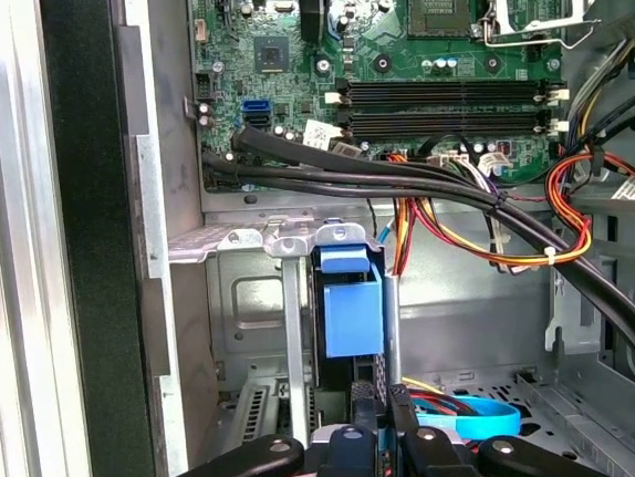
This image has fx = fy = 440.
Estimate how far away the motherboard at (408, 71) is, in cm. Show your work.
Actual span: about 24.4 cm
Opposite edges: (194, 71), (560, 71)
Span in the image = 560 - 194 = 366 px
Distance from the camera = focal length * actual span / span in the image = 440 * 24.4 / 366 = 29.3 cm
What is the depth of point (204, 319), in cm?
28.5
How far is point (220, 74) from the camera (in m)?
0.28
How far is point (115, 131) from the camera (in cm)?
12.6
